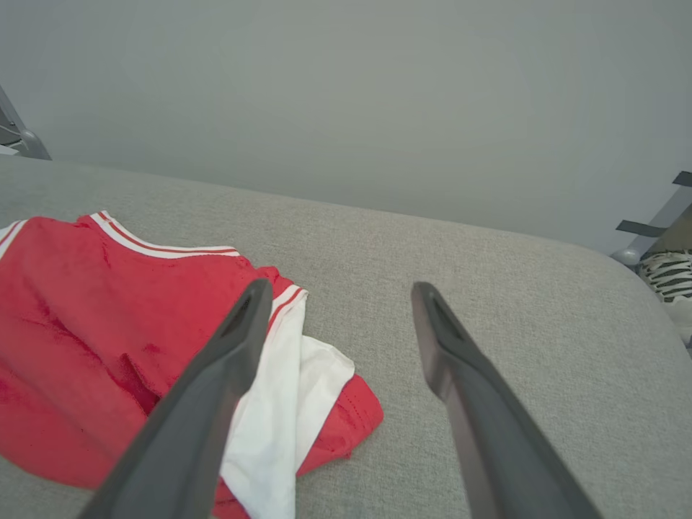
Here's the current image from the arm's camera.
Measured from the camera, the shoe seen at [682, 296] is 26.5 inches away.
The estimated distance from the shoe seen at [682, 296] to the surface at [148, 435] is 35.6 inches.
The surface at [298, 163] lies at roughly 23.8 inches from the camera.
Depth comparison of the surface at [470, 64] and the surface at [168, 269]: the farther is the surface at [470, 64].
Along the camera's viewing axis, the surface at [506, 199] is 22.5 inches out.
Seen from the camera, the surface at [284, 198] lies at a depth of 17.2 inches.
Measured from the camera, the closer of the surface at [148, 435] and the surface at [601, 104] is the surface at [148, 435].
